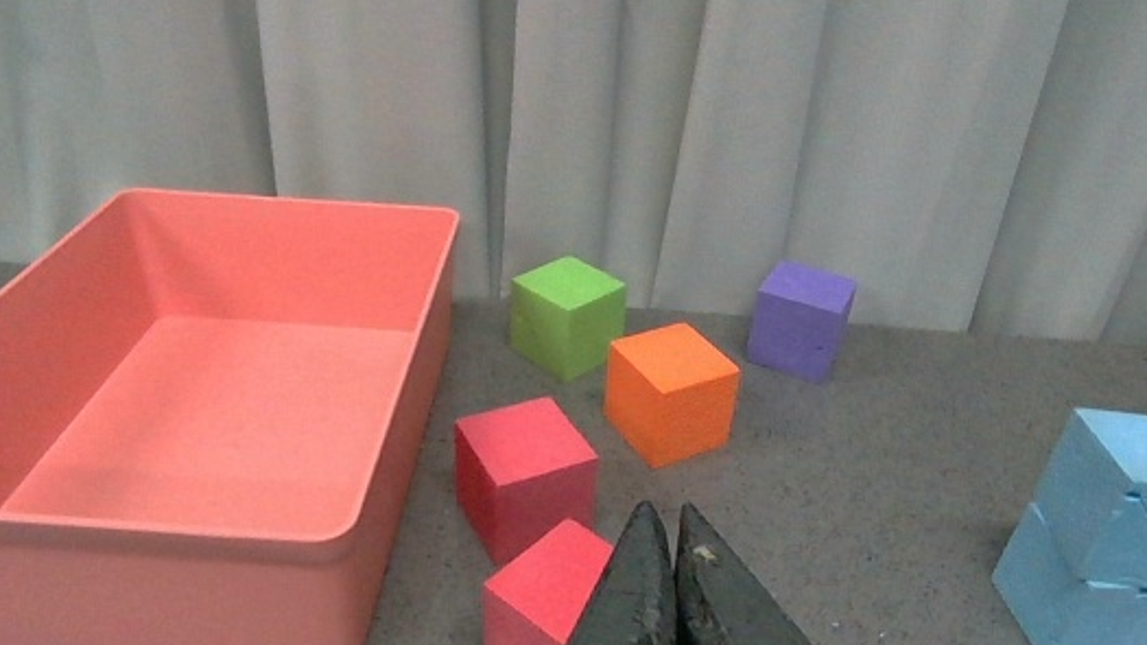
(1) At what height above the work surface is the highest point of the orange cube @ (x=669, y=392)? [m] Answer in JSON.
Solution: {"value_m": 0.063}
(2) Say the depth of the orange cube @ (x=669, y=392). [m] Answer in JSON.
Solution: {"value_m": 0.518}
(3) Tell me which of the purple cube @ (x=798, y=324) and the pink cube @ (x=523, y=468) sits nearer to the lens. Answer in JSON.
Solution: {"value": "pink cube"}
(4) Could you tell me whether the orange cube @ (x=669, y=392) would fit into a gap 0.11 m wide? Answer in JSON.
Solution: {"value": true}
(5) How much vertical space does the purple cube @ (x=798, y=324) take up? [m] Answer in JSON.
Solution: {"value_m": 0.068}
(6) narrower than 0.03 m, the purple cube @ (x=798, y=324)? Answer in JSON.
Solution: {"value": false}
